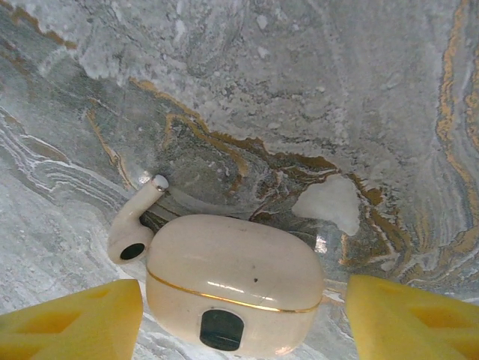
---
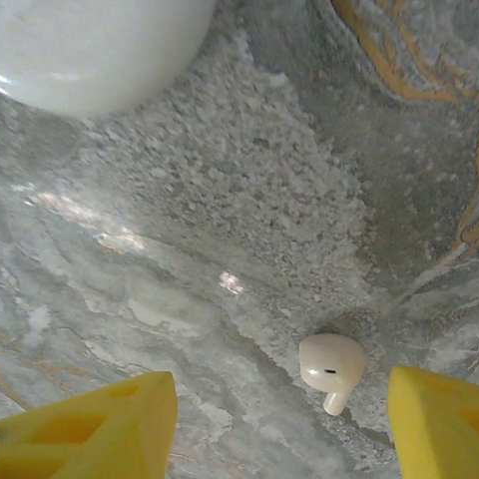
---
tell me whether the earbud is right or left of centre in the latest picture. right
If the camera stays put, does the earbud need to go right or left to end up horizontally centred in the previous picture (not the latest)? right
